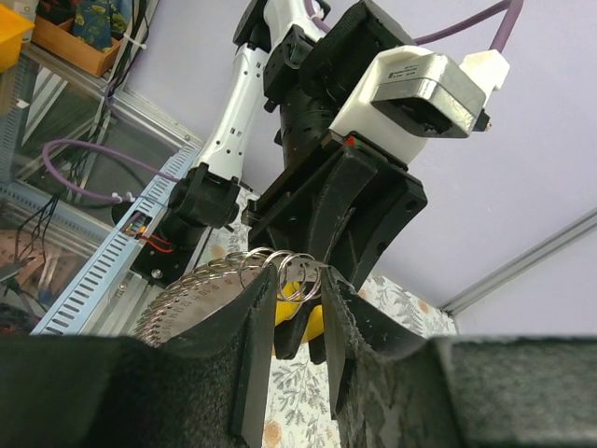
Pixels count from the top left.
The distance between the camera and the spot at (241, 33) comes out to 20 in.
The depth at the spot at (217, 125) is 20 in.
The distance between the camera and the spot at (336, 222) comes out to 8 in.
